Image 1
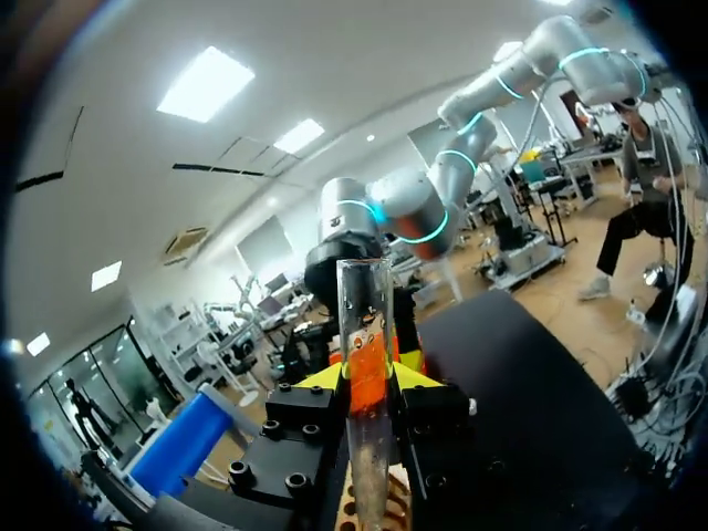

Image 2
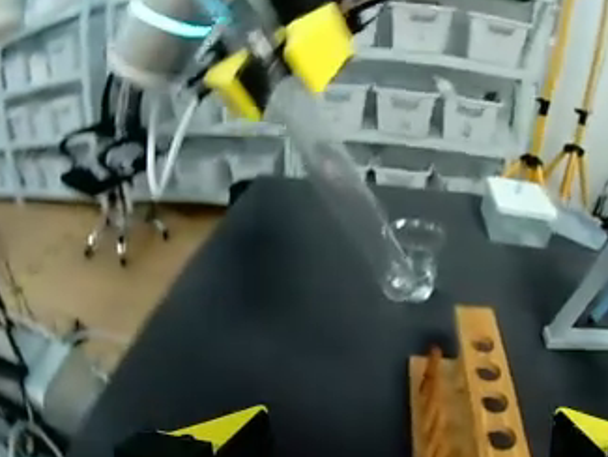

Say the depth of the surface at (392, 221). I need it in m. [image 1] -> Approximately 0.37 m
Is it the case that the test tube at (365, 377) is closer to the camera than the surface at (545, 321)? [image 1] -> Yes
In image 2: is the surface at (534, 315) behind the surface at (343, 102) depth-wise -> No
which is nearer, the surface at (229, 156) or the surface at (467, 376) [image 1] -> The surface at (467, 376)
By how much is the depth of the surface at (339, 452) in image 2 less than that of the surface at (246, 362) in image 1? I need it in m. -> 1.90 m
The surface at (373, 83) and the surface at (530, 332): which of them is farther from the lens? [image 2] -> The surface at (373, 83)
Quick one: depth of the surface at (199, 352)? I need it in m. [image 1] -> Approximately 2.25 m
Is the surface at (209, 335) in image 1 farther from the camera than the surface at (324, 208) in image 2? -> Yes
